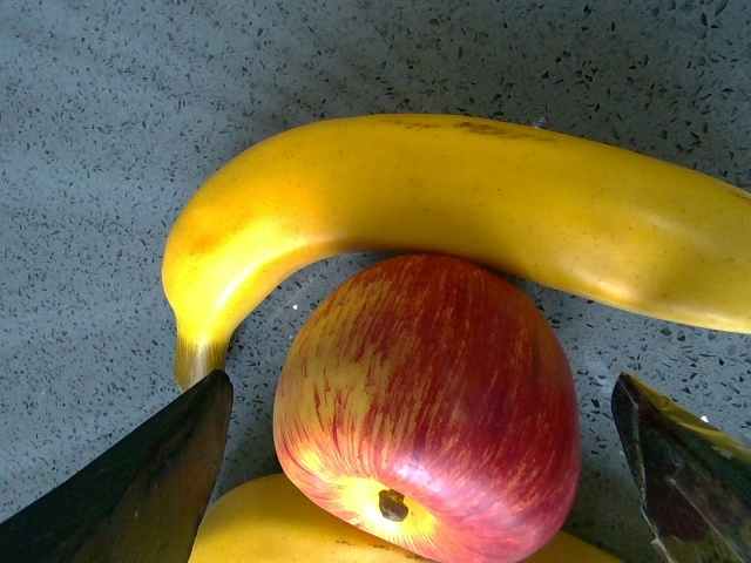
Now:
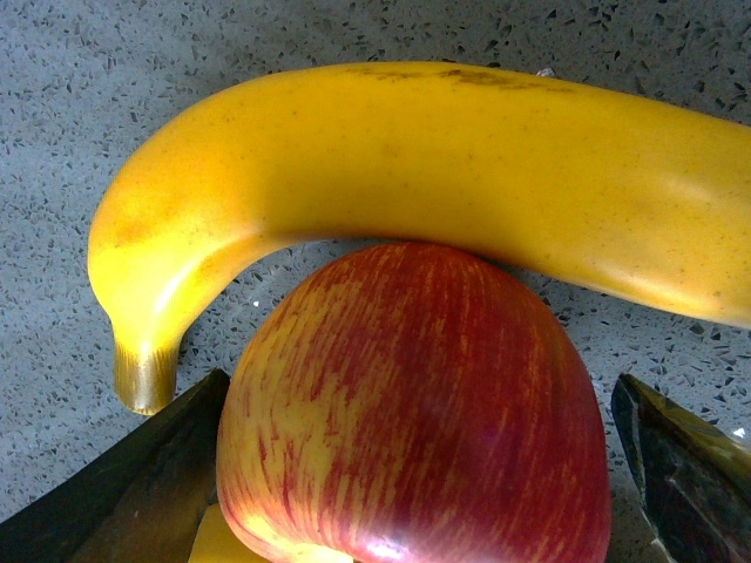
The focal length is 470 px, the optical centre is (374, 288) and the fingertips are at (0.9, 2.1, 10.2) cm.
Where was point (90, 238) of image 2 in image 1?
[167, 247]
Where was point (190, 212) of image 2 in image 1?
[254, 227]
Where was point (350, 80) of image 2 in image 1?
[384, 128]
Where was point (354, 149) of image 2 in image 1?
[387, 181]
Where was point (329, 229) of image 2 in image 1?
[363, 243]
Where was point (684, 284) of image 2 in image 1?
[639, 288]
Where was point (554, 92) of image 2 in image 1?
[540, 140]
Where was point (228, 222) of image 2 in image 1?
[283, 235]
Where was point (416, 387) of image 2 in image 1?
[431, 352]
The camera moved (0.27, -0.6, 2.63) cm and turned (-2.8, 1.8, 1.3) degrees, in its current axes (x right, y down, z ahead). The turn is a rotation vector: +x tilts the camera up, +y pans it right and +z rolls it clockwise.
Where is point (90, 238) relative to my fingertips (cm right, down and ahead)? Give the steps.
Match in image 1: (167, 247)
Lens distortion: small
With the camera's turn undone = (167, 247) rotated by (2.8, -1.8, -1.3) degrees = (147, 228)
Parallax in x = 147 - 90 = 57 px
Pixels from centre = 147 - 374 = -227 px
Depth = (focal length × move right - pixels from centre × move ahead) / parallax = (470 × 0.27 - (-227) × 2.63) / 57 = (126.9 - (-597.01)) / 57 = 723.91 / 57 = 12.7 cm
Right of the camera = (x - centre x) × depth / focal length = (90 - 374) × 12.7 / 470 = -7.7 cm
Down from the camera = (y - centre y) × depth / focal length = (238 - 288) × 12.7 / 470 = -1.4 cm
Offset = (right, down, depth) - fingertips = (-7.7, -1.4, 12.7) - (0.9, 2.1, 10.2) = (-8.6, -3.5, 2.5) cm
Between the fingers? no
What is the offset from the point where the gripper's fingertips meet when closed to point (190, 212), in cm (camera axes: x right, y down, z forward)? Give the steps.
Match in image 1: (254, 227)
Lens distortion: small
With the camera's turn undone = (254, 227) rotated by (2.8, -1.8, -1.3) degrees = (236, 206)
Parallax in x = 236 - 190 = 46 px
Pixels from centre = 236 - 374 = -138 px
Depth = (focal length × move right - pixels from centre × move ahead) / parallax = (470 × 0.27 - (-138) × 2.63) / 46 = (126.9 - (-362.94)) / 46 = 489.84 / 46 = 10.6 cm
Right of the camera = (x - centre x) × depth / focal length = (190 - 374) × 10.6 / 470 = -4.1 cm
Down from the camera = (y - centre y) × depth / focal length = (212 - 288) × 10.6 / 470 = -1.7 cm
Offset = (right, down, depth) - fingertips = (-4.1, -1.7, 10.6) - (0.9, 2.1, 10.2) = (-5.0, -3.8, 0.4) cm
Between the fingers? no
